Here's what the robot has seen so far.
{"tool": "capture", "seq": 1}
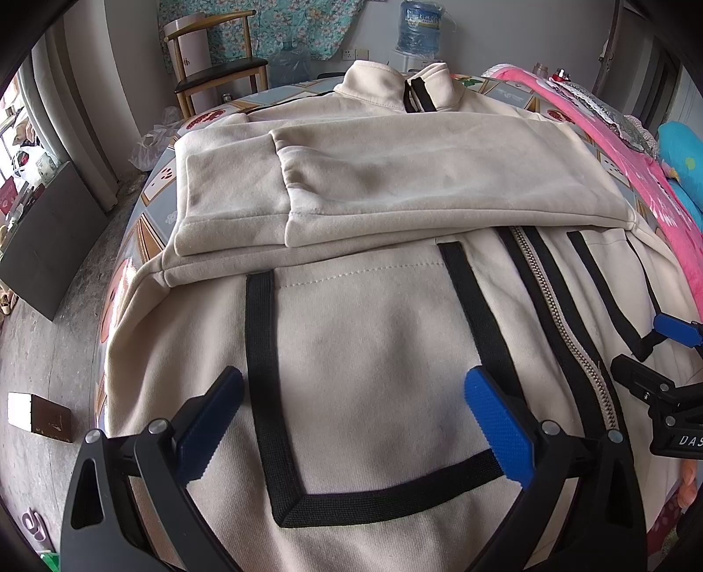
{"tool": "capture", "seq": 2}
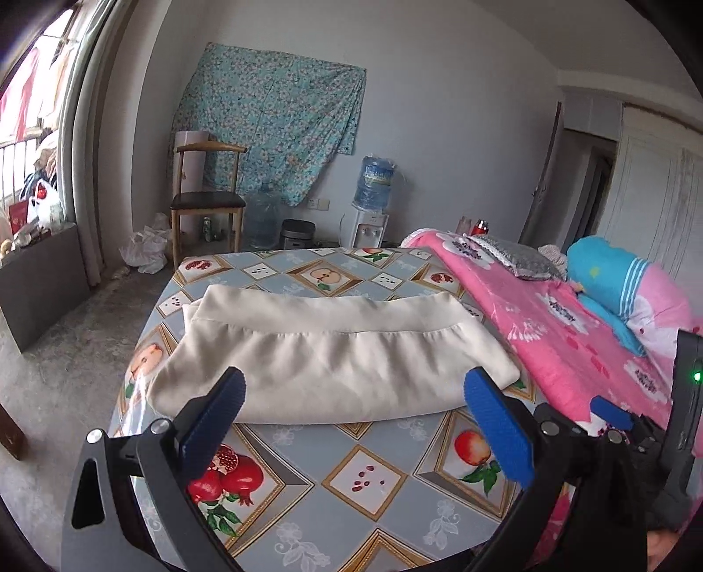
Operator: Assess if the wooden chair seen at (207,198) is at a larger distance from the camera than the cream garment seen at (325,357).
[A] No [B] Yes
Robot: B
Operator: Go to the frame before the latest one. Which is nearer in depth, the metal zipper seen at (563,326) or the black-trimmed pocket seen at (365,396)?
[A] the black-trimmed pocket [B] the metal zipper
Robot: A
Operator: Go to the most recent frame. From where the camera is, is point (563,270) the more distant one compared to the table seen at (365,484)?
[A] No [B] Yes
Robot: B
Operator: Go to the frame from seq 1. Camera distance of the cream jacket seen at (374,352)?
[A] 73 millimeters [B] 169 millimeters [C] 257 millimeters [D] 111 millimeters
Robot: D
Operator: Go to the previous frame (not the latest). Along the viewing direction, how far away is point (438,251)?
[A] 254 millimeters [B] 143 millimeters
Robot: B
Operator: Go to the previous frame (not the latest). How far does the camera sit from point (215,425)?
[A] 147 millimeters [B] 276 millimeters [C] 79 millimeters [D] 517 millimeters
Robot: C
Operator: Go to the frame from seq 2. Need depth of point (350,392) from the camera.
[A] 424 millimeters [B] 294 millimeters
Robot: B
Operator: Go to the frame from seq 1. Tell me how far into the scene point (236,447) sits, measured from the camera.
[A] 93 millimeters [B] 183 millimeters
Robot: A
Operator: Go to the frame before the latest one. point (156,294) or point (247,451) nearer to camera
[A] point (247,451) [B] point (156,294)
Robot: A
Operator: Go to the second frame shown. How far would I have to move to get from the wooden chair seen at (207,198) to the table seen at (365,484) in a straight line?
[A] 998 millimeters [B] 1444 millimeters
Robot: B
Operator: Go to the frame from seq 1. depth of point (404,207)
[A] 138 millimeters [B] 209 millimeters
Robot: A
